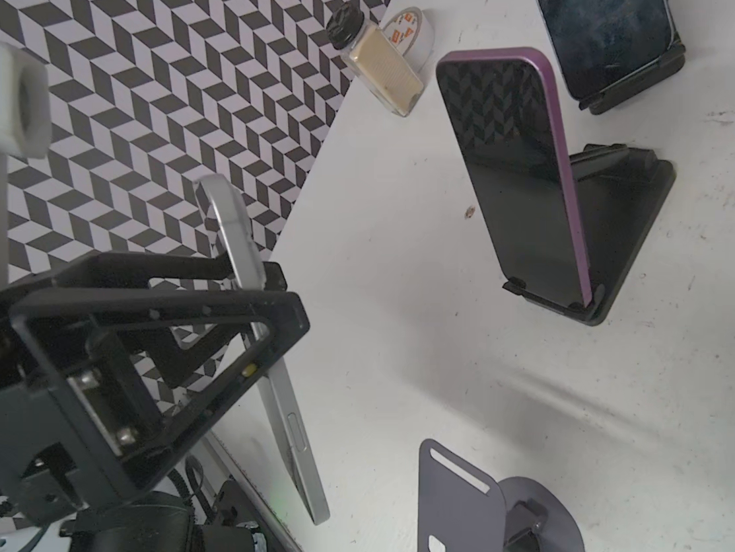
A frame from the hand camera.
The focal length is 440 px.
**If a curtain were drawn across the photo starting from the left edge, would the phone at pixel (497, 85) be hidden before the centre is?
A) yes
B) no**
B) no

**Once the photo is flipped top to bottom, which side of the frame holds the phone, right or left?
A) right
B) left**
A) right

